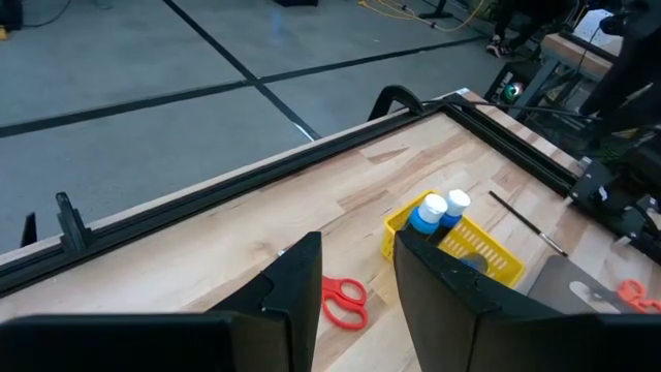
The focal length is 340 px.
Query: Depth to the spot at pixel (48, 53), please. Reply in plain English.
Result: About 1.9 m.
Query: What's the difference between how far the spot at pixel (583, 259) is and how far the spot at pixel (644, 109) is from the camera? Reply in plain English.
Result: By about 0.2 m.
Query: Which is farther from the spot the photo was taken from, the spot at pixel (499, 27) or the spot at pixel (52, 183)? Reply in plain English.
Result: The spot at pixel (499, 27) is more distant.
